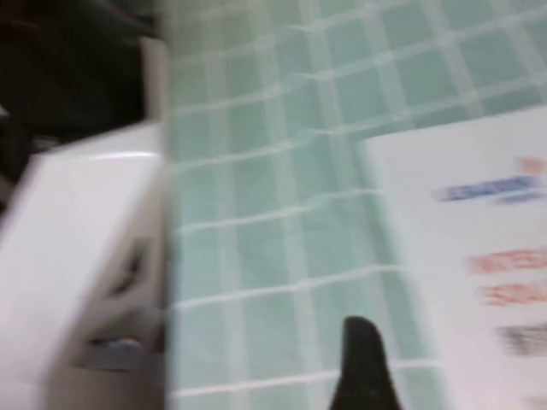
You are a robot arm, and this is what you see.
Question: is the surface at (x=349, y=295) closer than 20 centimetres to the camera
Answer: No

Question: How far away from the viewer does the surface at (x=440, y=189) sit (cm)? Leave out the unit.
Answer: 29.2

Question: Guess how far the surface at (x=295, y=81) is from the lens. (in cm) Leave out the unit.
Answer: 41.5

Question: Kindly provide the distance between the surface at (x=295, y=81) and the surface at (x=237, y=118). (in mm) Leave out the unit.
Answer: 55

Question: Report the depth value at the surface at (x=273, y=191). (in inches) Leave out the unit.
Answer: 14.5

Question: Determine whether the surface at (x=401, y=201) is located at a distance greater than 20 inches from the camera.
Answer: No

